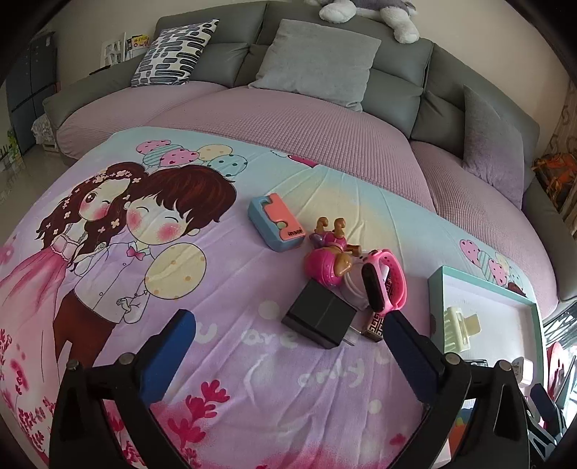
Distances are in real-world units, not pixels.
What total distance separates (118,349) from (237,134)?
1.369 feet

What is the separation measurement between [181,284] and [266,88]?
0.73m

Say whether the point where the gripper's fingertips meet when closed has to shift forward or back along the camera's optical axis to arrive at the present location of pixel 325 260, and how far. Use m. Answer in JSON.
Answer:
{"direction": "forward", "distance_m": 0.057}

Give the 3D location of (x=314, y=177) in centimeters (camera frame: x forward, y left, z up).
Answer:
(31.6, -4.0, 10.5)

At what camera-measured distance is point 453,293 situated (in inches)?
8.79

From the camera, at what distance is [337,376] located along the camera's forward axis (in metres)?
0.16

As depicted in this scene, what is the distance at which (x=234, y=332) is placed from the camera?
17.4 cm

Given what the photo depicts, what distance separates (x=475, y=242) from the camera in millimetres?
306

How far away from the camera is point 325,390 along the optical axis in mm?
155

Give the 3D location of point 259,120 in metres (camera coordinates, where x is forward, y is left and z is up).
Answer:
(0.445, 0.063, 0.294)

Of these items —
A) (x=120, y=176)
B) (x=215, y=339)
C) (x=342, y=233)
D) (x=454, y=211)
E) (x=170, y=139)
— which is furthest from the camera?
(x=454, y=211)

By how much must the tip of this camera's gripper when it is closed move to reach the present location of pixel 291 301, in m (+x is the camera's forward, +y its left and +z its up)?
(0.070, -0.004, -0.014)

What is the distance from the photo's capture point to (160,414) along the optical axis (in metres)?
0.12

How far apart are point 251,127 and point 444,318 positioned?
47.3 centimetres

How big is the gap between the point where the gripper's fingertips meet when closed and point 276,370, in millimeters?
71

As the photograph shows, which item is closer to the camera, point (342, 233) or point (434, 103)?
point (342, 233)

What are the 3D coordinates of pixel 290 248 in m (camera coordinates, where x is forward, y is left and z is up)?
(0.229, -0.003, 0.000)

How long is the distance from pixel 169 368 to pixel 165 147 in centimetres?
36.8

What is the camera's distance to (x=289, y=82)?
59.4 centimetres

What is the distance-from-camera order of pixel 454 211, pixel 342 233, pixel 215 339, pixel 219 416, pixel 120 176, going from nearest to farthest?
1. pixel 219 416
2. pixel 215 339
3. pixel 342 233
4. pixel 120 176
5. pixel 454 211

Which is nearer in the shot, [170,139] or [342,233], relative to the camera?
[342,233]

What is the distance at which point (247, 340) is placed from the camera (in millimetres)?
172

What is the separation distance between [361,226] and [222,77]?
38.04 inches

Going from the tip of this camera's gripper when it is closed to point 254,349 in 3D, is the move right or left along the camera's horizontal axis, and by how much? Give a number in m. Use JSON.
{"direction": "left", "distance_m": 0.027}

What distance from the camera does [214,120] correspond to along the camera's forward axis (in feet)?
1.42

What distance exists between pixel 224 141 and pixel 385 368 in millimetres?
411

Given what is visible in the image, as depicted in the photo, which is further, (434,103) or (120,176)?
(434,103)
